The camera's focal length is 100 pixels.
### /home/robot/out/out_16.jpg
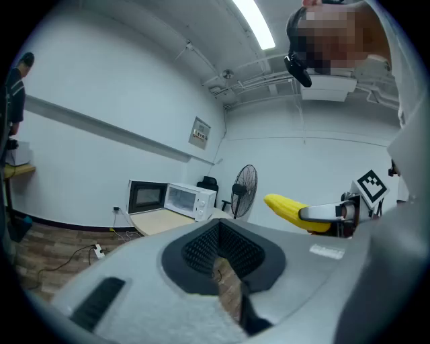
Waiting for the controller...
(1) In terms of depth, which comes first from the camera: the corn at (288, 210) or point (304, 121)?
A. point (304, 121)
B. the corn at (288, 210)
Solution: B
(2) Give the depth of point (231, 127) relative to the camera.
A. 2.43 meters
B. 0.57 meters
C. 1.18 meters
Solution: A
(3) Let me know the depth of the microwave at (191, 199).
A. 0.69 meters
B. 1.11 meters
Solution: B
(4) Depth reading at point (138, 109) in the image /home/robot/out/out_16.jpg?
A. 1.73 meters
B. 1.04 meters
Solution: B
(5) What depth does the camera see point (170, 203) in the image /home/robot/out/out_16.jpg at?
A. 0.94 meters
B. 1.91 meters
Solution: A
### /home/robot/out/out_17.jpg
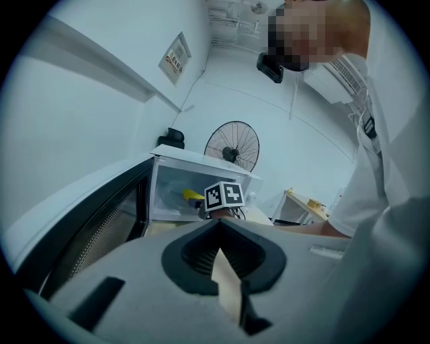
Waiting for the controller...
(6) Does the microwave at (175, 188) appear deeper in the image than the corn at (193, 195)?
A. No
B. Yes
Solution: B
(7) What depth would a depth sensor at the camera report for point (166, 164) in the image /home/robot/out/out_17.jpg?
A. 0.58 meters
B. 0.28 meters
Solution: B
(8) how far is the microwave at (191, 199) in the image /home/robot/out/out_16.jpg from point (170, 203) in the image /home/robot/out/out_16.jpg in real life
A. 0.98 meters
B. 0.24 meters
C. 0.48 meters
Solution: B
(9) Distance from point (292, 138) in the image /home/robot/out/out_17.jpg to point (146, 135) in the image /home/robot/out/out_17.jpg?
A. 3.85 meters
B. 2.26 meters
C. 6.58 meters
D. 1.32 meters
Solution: B
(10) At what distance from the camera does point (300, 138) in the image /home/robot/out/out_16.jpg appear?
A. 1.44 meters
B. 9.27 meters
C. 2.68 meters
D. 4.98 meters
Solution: A
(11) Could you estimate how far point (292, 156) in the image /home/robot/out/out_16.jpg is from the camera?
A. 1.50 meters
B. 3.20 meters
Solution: A
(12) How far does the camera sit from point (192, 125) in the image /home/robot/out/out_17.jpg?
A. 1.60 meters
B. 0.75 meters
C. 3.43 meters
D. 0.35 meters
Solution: A
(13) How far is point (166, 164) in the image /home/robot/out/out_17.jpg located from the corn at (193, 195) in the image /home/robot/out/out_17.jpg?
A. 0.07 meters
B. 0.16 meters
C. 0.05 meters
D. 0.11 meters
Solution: B
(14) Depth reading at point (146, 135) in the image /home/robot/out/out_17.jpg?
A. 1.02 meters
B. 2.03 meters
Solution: A
